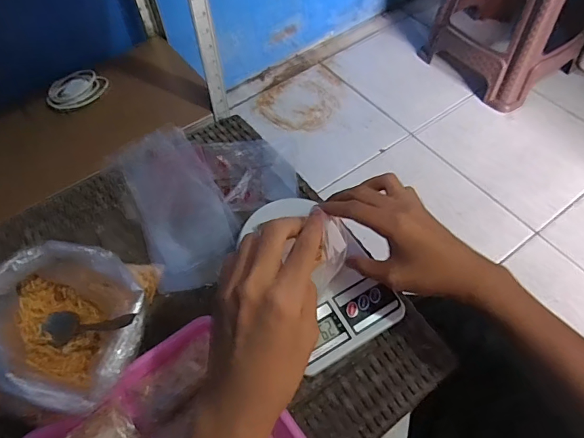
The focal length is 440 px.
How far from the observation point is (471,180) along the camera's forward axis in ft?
3.602

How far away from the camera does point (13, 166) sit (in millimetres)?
765

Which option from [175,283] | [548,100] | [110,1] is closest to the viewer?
[175,283]

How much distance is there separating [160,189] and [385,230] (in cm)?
31.2

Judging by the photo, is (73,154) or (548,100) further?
(548,100)

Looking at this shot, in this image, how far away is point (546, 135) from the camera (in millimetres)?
1168

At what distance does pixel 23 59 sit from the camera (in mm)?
801

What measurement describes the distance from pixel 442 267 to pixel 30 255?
383 millimetres

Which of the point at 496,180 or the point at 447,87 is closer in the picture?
the point at 496,180

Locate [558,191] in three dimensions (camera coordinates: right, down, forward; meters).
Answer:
(0.646, -0.066, 1.079)

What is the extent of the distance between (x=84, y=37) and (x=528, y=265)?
1071 mm

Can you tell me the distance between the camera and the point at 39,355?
42.1 centimetres

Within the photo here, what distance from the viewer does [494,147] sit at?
1.141 m

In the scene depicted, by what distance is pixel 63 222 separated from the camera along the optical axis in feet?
1.766

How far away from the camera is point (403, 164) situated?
1143 millimetres

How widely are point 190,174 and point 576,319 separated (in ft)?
2.788

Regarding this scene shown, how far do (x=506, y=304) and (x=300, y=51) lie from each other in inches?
45.95

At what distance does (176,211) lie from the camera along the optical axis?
1.785ft

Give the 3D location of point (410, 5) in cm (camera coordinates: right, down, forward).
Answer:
(39.7, -72.1, 147.0)

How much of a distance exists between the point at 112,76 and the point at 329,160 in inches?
21.49

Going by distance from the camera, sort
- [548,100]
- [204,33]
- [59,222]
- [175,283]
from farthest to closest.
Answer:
[548,100] → [204,33] → [59,222] → [175,283]

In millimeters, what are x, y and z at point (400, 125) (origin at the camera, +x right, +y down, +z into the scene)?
(294, -254, 1191)

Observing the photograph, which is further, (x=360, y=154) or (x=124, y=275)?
(x=360, y=154)
